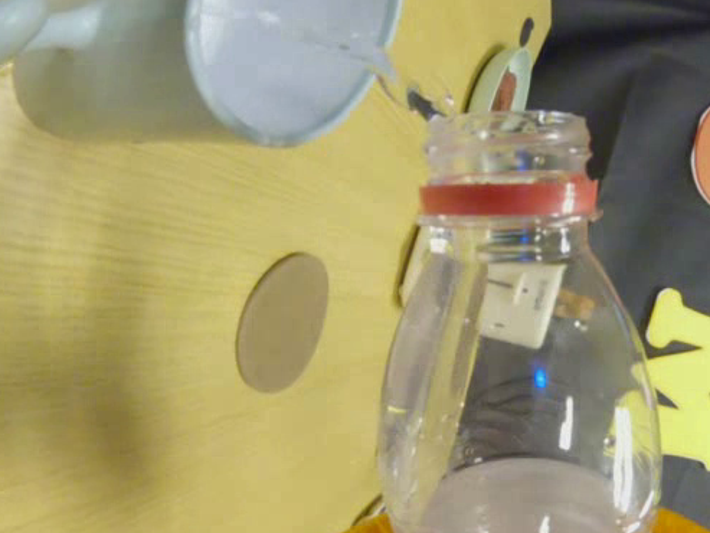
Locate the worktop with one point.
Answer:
(66, 363)

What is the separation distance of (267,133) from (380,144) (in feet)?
0.914

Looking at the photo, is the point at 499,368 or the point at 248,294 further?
the point at 248,294

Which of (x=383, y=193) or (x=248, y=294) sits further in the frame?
(x=383, y=193)

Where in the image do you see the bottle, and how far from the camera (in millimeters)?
(520, 408), 77 millimeters

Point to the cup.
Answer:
[225,26]

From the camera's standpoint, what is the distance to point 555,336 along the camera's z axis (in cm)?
7.7

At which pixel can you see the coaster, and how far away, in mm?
[281,321], 323 mm

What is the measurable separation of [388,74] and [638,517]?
363mm

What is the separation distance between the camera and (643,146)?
2.412ft

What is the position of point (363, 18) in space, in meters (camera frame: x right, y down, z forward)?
(-0.005, -0.084, 0.123)

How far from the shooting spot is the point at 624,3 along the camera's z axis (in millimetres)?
768

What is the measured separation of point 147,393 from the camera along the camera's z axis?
0.734 ft

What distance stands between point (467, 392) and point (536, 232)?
36 mm

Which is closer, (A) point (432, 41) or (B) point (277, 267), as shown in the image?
(B) point (277, 267)

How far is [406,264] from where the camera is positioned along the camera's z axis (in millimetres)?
491

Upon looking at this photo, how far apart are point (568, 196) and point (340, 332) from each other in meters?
0.337

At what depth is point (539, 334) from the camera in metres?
0.078

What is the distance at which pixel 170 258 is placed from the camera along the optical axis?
0.226 m

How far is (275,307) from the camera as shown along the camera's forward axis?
1.029 ft

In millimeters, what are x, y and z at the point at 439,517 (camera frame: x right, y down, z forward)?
(14, 59, 83)
